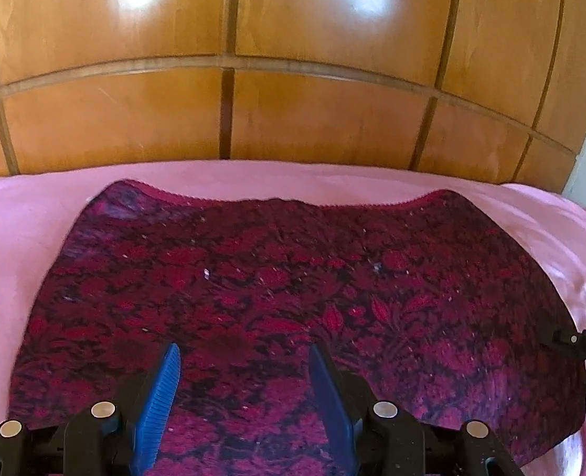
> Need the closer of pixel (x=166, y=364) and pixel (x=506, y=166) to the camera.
Pixel (x=166, y=364).
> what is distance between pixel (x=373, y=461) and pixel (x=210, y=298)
Around 0.149 metres.
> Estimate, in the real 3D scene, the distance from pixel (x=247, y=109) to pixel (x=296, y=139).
Around 0.093 metres.
